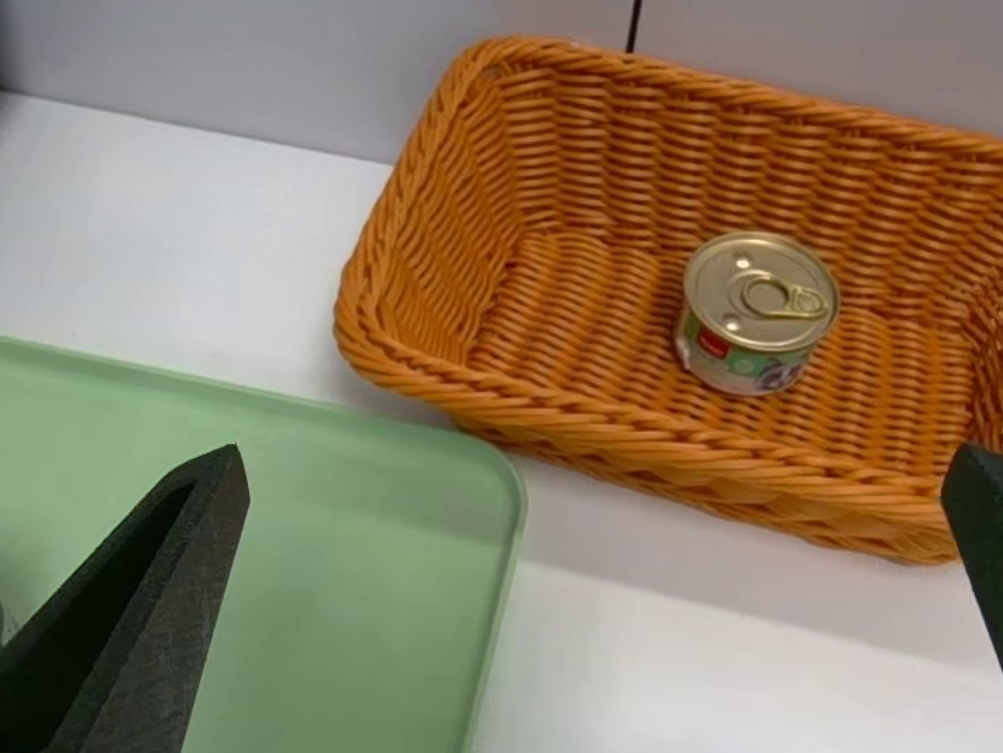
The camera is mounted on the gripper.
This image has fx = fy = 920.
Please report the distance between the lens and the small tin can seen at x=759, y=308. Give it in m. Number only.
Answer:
0.386
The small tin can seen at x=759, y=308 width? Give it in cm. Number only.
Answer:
6.1
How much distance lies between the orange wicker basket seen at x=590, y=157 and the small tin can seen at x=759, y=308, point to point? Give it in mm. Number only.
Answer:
113
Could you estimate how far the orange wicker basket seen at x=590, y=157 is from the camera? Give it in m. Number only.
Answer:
0.428
